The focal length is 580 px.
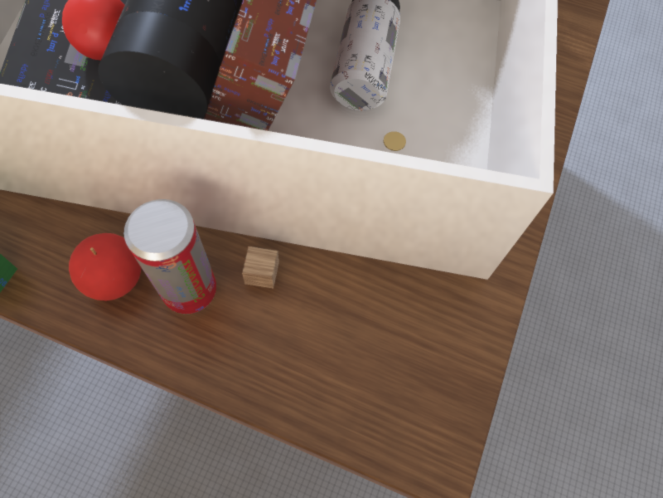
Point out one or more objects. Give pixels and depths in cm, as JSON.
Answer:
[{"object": "jar", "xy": [365, 54], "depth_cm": 61.4}, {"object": "coin", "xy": [394, 141], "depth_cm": 64.3}, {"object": "block", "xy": [260, 267], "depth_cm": 54.7}, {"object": "can", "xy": [171, 255], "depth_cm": 43.7}]

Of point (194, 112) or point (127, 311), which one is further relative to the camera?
point (127, 311)

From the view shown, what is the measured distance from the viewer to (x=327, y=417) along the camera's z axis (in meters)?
0.519

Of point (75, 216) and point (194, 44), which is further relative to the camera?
point (75, 216)

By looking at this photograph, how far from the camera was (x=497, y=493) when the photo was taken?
107.9 centimetres

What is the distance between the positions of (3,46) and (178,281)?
1.383 feet

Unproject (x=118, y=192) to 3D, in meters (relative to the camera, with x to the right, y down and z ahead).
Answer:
(-0.205, -0.055, 0.558)

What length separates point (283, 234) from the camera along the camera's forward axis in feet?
1.887

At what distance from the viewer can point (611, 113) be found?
146.9cm

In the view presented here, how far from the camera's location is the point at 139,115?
0.443 metres

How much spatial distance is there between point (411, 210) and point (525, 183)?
97 millimetres

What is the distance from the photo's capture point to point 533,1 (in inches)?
22.08

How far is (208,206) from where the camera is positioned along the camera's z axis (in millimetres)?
550

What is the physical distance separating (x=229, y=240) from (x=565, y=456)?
2.831ft

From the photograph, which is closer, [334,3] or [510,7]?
[510,7]

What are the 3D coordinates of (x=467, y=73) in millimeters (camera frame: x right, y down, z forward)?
(162, -209, 691)

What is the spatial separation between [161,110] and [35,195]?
0.672 feet

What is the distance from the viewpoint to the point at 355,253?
0.585 meters
